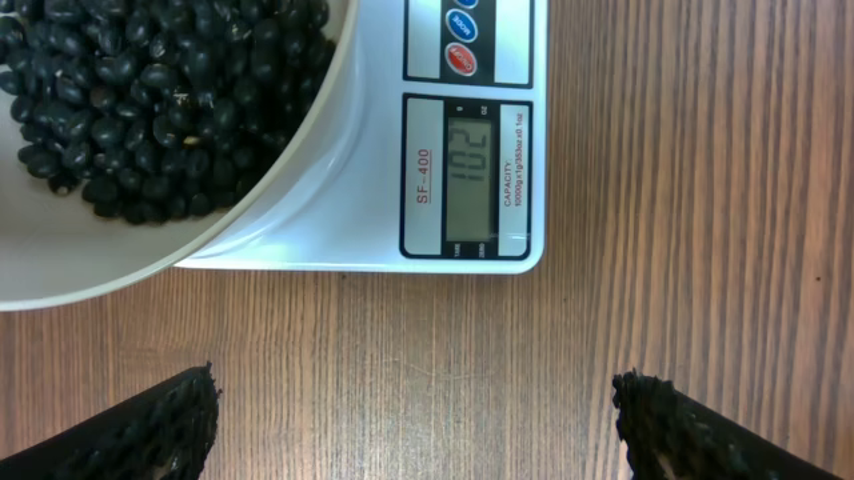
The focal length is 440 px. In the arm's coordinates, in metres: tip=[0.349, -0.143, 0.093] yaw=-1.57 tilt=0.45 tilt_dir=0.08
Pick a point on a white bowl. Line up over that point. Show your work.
White bowl: at (75, 255)
Where the gripper would land: (434, 313)
Offset right in the image: about -0.110 m
Offset up in the image: about 0.028 m
Image right, in the arm's axes = (cos(yaw), sin(yaw)) = (cos(-1.57), sin(-1.57)) = (0.001, -1.000)
Image up, in the arm's axes = (-sin(yaw), cos(yaw)) = (1.000, 0.001)
Move = offset right * image right + offset up * image up = -0.110 * (0.001, -1.000) + 0.028 * (1.000, 0.001) = (0.028, 0.110) m
Goal = tip + move = (0.349, -0.143) + (0.028, 0.110) = (0.377, -0.033) m
Length of the move = sqrt(0.028^2 + 0.110^2) = 0.114 m
Lined up before the move (within 0.02 m)? 0.114 >= 0.02, so no
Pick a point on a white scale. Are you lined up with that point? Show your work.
White scale: at (419, 195)
Where the gripper would land: (434, 313)
Offset right in the image: about -0.007 m
Offset up in the image: about 0.052 m
Image right, in the arm's axes = (cos(yaw), sin(yaw)) = (cos(-1.57), sin(-1.57)) = (0.001, -1.000)
Image up, in the arm's axes = (-sin(yaw), cos(yaw)) = (1.000, 0.001)
Move = offset right * image right + offset up * image up = -0.007 * (0.001, -1.000) + 0.052 * (1.000, 0.001) = (0.052, 0.007) m
Goal = tip + move = (0.349, -0.143) + (0.052, 0.007) = (0.401, -0.136) m
Length of the move = sqrt(0.052^2 + 0.007^2) = 0.052 m
Lined up (within 0.02 m)? 0.052 >= 0.02, so no
